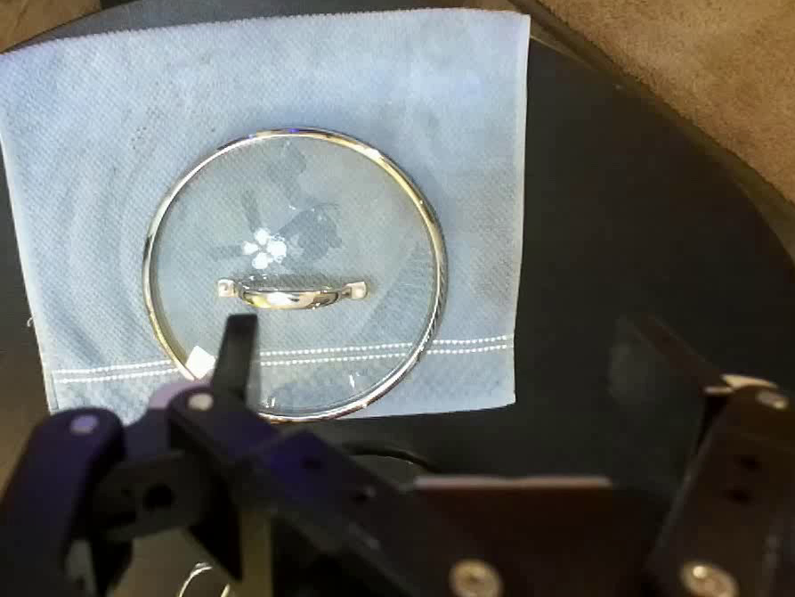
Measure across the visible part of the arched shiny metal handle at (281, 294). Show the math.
Physical size ≈ 12.5 cm
Opposite edges: (217, 293), (364, 296)
Size in pixels = √((364 − 217)² + (296 − 293)²) = 147 px
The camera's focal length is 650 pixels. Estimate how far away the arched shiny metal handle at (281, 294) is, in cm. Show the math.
Depth = focal length × physical size ÷ size in pixels = 650 × 12.5 ÷ 147 = 55.3 cm
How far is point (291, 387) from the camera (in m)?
0.575
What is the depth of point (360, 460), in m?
0.589
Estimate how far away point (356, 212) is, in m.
0.542
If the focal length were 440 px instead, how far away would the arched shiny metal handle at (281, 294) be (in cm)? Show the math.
Depth = focal length × physical size ÷ size in pixels = 440 × 12.5 ÷ 147 = 37.4 cm
